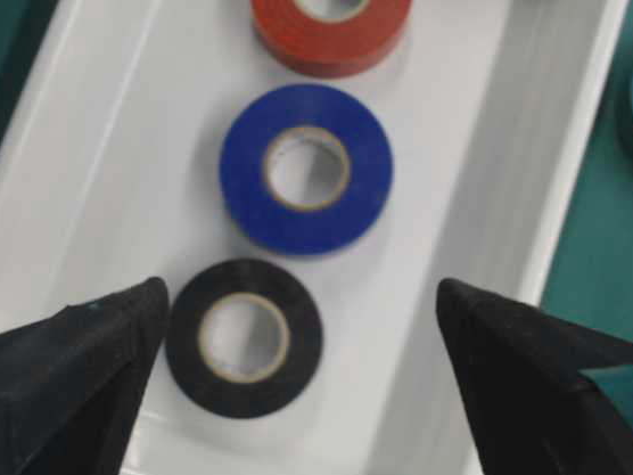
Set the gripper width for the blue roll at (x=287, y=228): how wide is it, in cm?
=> 7.4
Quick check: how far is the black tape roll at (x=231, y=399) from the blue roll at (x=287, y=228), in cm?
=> 7.5
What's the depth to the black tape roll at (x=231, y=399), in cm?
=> 29.8
